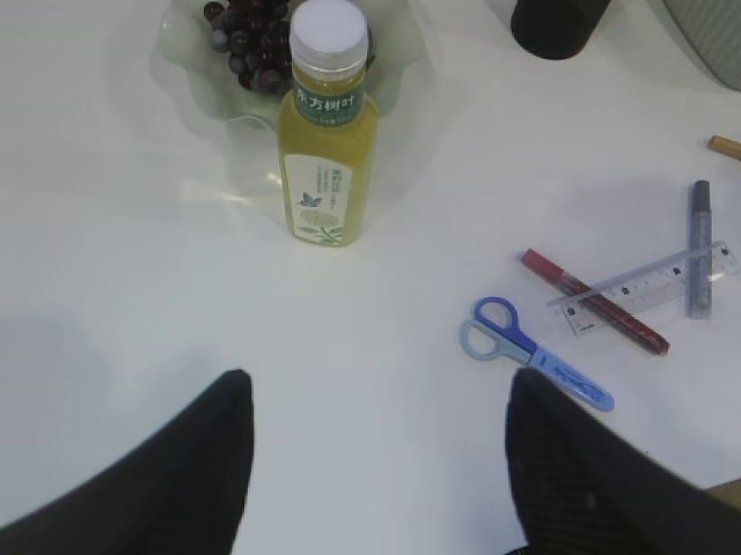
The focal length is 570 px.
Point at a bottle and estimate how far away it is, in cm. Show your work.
Pixel: (328, 120)
Edge pixels: (280, 116), (375, 127)
Size in pixels = √((375 − 280)² + (127 − 116)²) = 96 px
Physical size ≈ 5.8 cm
Distance = focal length × physical size / size in pixels = 570 × 5.8 / 96 = 34.4 cm
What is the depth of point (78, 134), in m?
0.49
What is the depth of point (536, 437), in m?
0.10
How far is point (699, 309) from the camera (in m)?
0.46
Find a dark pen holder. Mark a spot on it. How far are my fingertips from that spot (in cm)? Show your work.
Where the fingertips would meet: at (382, 408), depth ≈ 12.0 cm
Dark pen holder: at (551, 29), depth ≈ 53.7 cm
Forward = object depth − fingertip depth = 53.7 − 12.0 = 41.7 cm
Right of the fingertips ≈ 16.6 cm
Down from the fingertips ≈ -24.6 cm
Straight-line distance = √(forward² + right² + down²) = √(41.7² + 16.6² + (-24.6)²) = 51.2 cm
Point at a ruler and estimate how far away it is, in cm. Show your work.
Pixel: (657, 282)
Edge pixels: (637, 268), (652, 307)
Size in pixels = √((652 − 637)² + (307 − 268)²) = 42 px
Physical size ≈ 3.4 cm
Distance = focal length × physical size / size in pixels = 570 × 3.4 / 42 = 46.1 cm
